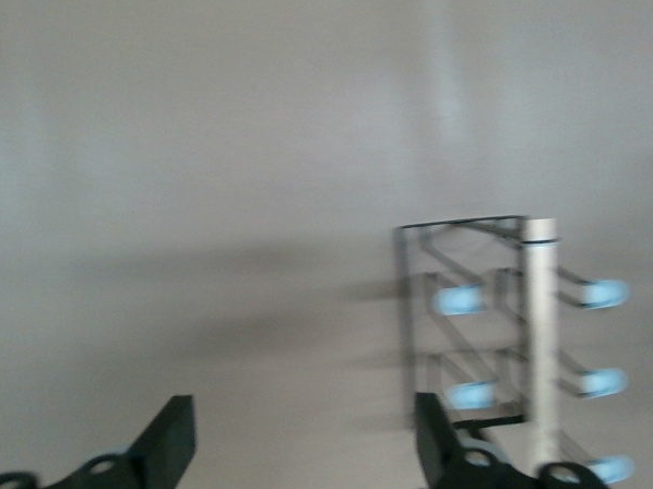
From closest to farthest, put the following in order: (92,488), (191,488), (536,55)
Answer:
(92,488) → (536,55) → (191,488)

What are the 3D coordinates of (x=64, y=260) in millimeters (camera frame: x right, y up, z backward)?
(-280, -17, -454)

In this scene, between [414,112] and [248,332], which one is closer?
[414,112]

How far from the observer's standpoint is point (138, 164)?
1.442 feet

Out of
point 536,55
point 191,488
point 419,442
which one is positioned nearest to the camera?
point 419,442

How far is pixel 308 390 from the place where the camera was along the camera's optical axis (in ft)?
1.530

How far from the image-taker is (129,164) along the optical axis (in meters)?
0.440

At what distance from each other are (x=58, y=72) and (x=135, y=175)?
12.6cm

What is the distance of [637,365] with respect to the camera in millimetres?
454

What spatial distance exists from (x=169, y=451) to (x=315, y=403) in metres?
0.358

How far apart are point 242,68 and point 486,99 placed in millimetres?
248

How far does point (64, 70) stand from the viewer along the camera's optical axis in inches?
16.89

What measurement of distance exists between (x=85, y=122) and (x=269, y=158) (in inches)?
7.55

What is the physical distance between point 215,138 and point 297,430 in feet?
1.083

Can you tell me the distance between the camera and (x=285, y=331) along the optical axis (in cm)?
45.9

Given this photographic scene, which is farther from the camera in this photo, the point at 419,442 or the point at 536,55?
the point at 536,55

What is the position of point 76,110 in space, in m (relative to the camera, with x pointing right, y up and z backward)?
(-0.255, 0.137, -0.434)

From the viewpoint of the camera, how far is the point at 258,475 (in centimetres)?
48.0

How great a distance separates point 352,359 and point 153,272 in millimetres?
234

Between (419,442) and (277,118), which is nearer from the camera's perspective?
(419,442)

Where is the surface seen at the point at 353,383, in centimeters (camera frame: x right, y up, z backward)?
(2.9, -15.3, -46.4)

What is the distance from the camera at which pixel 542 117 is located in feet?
1.396

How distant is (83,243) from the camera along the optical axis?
0.451m
